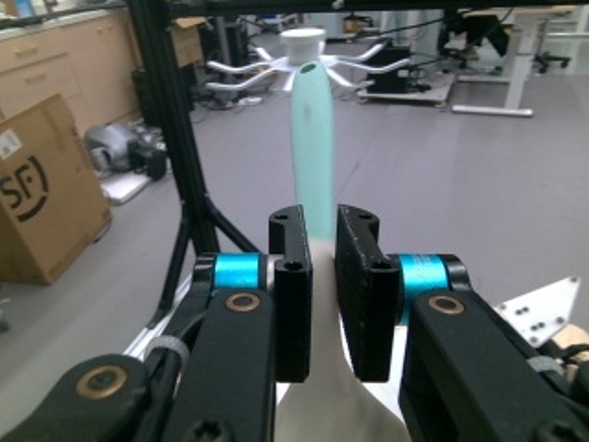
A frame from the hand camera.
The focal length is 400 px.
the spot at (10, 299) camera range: 1.6 m
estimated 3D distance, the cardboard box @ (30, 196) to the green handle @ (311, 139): 1.8 m
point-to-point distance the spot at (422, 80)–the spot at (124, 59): 2.3 m
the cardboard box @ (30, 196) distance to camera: 1.5 m
